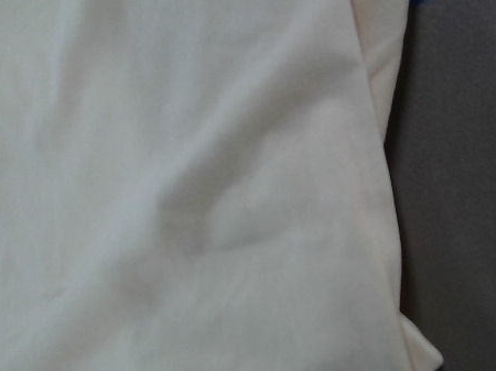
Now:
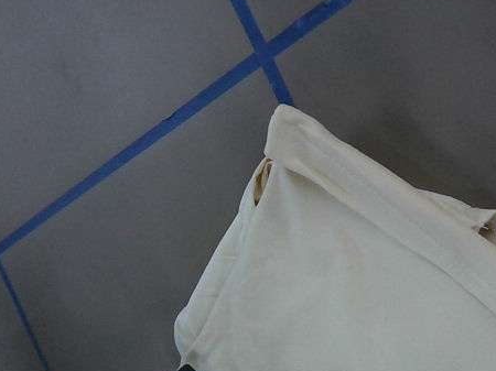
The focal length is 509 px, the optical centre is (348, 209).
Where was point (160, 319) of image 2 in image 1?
out of view
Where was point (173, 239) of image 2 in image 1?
out of view
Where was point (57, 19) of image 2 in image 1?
out of view
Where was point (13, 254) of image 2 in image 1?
out of view
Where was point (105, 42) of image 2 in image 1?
out of view
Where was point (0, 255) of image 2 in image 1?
out of view
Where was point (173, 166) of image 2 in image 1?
out of view
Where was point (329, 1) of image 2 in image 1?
out of view
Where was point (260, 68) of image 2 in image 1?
out of view
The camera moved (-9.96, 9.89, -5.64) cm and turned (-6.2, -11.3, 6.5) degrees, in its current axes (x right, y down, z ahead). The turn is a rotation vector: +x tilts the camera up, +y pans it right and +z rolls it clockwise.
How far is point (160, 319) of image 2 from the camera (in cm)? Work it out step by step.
In image 1: out of view, so can't triangulate
Depth ~ 41.7 cm
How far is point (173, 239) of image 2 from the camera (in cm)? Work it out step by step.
In image 1: out of view, so can't triangulate
Depth ~ 38.8 cm
